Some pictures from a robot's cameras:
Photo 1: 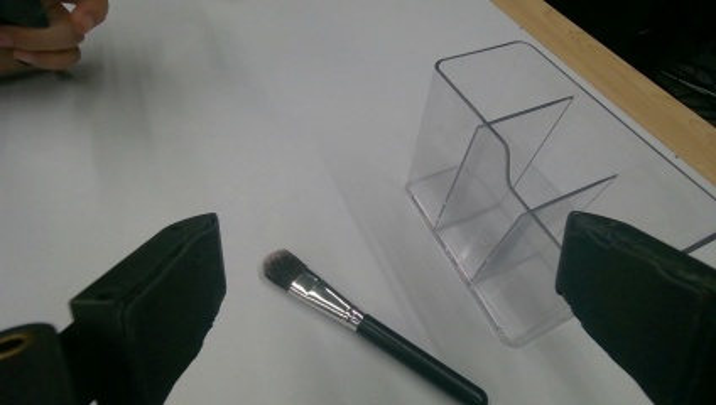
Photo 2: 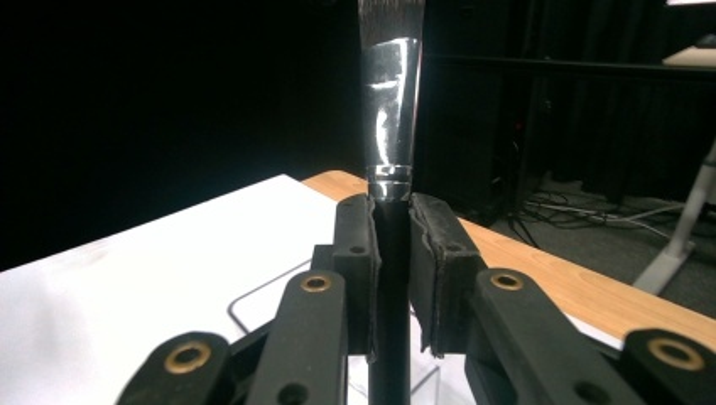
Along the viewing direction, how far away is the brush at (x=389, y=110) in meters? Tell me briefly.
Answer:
Approximately 0.089 metres.
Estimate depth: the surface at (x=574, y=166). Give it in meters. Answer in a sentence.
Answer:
It's roughly 1.865 metres from the lens.
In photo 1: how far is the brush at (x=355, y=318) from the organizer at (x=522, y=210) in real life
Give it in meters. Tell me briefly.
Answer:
Looks like 0.106 metres.
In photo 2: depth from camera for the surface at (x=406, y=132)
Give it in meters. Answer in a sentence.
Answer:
I'd estimate 0.090 metres.
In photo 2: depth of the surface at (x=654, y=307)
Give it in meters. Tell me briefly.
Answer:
0.320 metres or so.
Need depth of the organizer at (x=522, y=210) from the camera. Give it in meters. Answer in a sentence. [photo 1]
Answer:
That's 0.158 metres.
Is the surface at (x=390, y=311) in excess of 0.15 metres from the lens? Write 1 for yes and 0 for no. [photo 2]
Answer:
0
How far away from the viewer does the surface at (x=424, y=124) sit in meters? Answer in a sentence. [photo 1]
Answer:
It's 0.213 metres away.
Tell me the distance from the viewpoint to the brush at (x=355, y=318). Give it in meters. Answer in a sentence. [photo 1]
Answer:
It's 0.206 metres away.
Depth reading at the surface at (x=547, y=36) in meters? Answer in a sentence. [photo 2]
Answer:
The camera is 1.531 metres from the surface at (x=547, y=36).
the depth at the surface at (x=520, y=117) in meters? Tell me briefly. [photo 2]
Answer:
Looks like 1.482 metres.
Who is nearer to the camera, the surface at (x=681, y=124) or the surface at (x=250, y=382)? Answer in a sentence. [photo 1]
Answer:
The surface at (x=250, y=382) is the nearer one.
